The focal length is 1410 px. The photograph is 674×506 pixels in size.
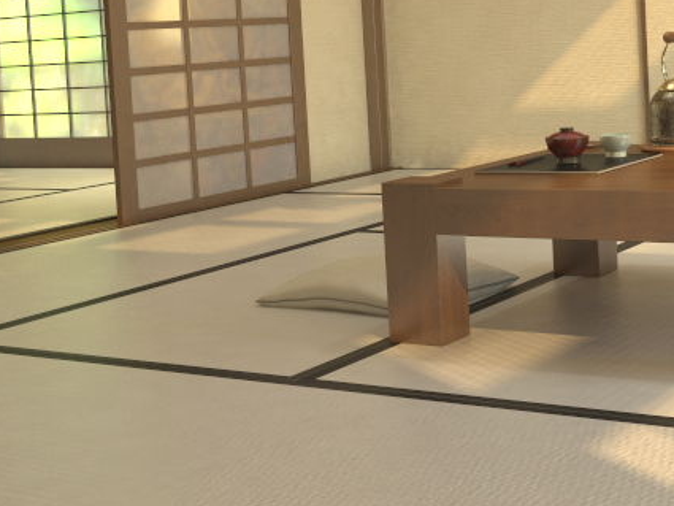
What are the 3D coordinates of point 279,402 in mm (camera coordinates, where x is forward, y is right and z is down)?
(2650, -107, 275)

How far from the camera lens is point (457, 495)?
2077 millimetres

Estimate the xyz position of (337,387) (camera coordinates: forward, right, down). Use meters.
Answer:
(2.73, 0.00, 0.26)

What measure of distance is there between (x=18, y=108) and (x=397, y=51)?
8.94 feet

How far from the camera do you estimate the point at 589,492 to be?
81.3 inches

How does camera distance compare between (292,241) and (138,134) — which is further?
(138,134)

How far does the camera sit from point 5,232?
5393 mm

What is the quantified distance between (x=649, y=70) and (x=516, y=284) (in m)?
2.97

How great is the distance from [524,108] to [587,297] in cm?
339

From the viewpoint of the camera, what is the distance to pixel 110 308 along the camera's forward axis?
3.68 meters

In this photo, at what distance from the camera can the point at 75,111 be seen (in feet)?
27.3

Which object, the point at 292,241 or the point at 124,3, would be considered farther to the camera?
the point at 124,3

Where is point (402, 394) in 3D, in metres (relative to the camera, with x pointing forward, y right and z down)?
(2.66, 0.12, 0.26)

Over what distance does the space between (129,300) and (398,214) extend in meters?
1.03

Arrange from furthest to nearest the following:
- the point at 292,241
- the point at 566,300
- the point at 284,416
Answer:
the point at 292,241 → the point at 566,300 → the point at 284,416

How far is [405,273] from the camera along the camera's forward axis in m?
3.06

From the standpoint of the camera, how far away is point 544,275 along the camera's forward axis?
3.84 meters

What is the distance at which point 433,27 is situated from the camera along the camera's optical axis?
6.96m

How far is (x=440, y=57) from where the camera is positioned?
6973 millimetres

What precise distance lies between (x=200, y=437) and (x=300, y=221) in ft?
9.30

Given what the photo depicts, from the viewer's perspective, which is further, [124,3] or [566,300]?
[124,3]

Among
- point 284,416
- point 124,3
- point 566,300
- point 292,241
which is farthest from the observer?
point 124,3

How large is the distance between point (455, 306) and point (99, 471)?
1060mm
